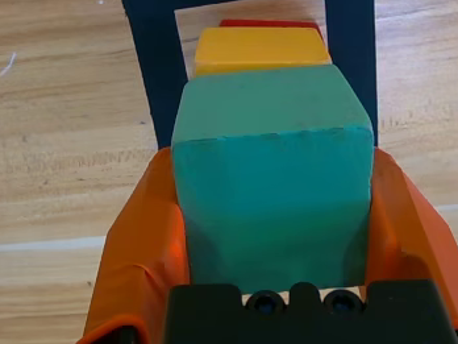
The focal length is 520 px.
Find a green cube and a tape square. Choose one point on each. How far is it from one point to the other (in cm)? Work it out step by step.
Green cube: pixel (273, 177), depth ≈ 11.0 cm
Tape square: pixel (152, 38), depth ≈ 22.2 cm
Difference in the image plane ≈ 6.7 cm
Depth difference = 22.2 - 11.0 = 11.2 cm
Distance = √(difference in the image plane² + depth difference²) = √(6.7² + 11.2²) = 13.1 cm
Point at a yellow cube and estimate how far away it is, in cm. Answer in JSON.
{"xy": [261, 49], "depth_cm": 15.8}
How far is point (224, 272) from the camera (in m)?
0.119
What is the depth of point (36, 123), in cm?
24.2
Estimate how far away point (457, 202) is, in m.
0.249
